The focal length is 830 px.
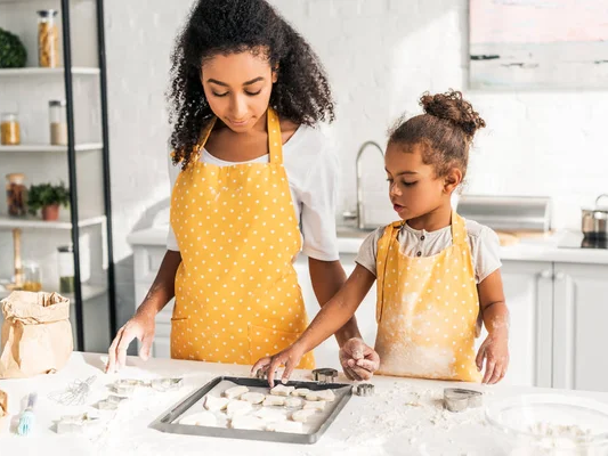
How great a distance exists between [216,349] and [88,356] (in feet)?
0.87

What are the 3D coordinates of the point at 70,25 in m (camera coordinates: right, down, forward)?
(-1.05, -0.91, 3.71)

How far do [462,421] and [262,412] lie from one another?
12.2 inches

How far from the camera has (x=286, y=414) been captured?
1.31 m

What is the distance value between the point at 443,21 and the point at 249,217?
1.90 m

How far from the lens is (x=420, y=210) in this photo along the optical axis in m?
1.60

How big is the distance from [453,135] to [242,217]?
0.46 m

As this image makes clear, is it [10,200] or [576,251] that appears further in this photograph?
[10,200]

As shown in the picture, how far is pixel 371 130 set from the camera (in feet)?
11.3

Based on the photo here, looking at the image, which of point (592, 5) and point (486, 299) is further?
point (592, 5)

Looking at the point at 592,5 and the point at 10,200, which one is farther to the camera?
the point at 10,200

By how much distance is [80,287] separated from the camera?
12.0 ft

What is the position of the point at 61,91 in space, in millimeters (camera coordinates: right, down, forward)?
(-1130, -634, 3844)

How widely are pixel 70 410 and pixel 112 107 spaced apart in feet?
8.60

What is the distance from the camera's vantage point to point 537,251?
2.76 m

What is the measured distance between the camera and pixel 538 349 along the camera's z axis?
9.22 ft

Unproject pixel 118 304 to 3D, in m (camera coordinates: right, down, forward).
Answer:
(-0.87, 0.36, 3.87)

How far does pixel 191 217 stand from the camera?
1.75 metres

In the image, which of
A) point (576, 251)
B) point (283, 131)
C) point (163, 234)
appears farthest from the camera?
point (163, 234)

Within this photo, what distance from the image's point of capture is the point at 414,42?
132 inches

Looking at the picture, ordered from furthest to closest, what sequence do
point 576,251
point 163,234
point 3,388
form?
1. point 163,234
2. point 576,251
3. point 3,388

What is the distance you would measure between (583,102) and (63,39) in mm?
2140

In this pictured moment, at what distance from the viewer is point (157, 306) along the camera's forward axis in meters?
1.78
